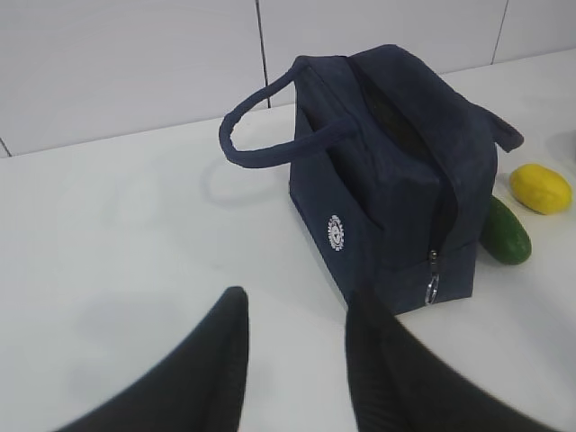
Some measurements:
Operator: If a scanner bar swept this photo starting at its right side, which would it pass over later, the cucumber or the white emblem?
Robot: The white emblem.
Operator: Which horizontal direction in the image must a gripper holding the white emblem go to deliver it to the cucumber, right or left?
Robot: Right.
